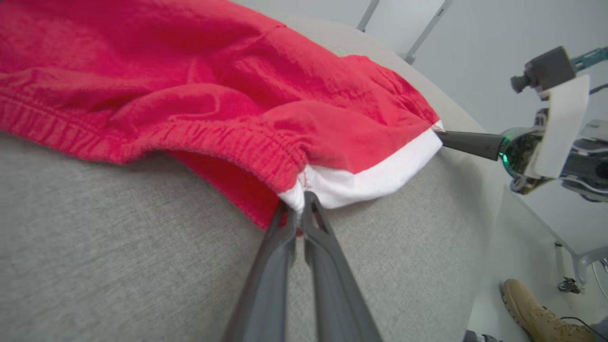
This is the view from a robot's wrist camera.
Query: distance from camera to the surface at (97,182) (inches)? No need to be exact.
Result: 4 inches
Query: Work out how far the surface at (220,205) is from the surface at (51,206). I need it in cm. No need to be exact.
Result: 8 centimetres
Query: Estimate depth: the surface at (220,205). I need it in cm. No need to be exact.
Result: 14 centimetres
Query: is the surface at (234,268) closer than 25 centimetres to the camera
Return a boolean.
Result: true
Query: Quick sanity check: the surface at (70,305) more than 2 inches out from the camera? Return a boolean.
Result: true
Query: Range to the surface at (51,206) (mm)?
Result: 98 millimetres
